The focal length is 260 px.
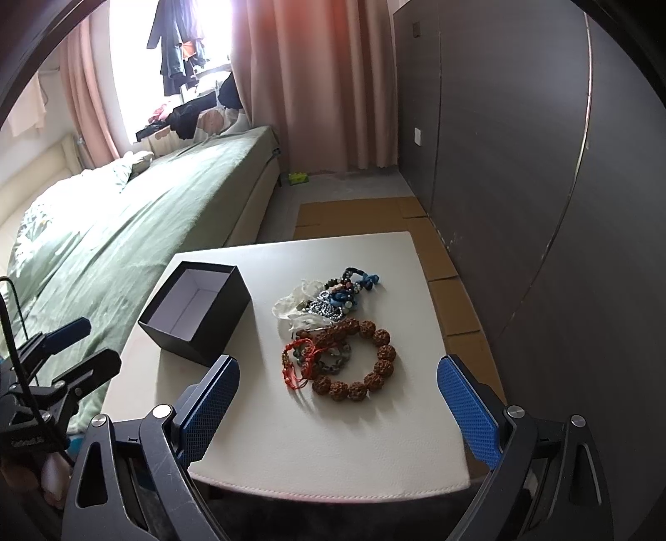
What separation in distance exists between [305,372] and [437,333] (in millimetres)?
148

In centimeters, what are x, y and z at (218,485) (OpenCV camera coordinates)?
(-11.1, 18.9, 16.9)

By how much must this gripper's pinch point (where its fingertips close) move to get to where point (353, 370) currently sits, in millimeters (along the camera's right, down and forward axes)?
(16, 50, 126)

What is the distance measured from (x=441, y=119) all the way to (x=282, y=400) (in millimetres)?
1105

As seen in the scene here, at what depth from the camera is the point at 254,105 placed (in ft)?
4.096

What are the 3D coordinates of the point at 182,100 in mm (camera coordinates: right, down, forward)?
(-1410, -1691, 1563)

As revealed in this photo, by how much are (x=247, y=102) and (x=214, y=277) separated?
4.905 ft

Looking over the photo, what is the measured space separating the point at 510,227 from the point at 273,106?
148.9cm

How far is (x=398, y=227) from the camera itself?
118.2cm

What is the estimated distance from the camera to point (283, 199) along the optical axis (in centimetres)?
150.6

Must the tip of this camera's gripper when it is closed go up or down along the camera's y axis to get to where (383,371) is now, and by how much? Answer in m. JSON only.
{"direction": "down", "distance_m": 0.045}

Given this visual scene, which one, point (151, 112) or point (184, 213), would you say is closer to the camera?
point (184, 213)

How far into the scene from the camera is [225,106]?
129.2 centimetres

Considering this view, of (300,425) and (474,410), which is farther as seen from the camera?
(300,425)

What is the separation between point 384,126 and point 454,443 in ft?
5.475

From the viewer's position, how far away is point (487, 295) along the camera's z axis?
0.713 meters

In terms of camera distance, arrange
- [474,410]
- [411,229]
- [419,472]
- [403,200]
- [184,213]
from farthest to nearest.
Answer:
1. [403,200]
2. [411,229]
3. [184,213]
4. [419,472]
5. [474,410]

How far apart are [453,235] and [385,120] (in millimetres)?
946

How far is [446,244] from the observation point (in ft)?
3.403

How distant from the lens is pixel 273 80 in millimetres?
1169

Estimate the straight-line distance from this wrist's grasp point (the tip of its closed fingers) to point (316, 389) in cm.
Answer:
12.0

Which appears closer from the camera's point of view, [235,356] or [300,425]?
[300,425]

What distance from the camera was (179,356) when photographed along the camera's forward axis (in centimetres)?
27.9

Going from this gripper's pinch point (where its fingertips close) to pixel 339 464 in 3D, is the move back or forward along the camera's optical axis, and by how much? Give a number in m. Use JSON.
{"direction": "forward", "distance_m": 0.058}

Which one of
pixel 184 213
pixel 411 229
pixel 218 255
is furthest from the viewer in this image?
pixel 411 229

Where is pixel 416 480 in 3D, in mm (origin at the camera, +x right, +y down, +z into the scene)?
(68, 166, 166)

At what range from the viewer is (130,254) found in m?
0.474
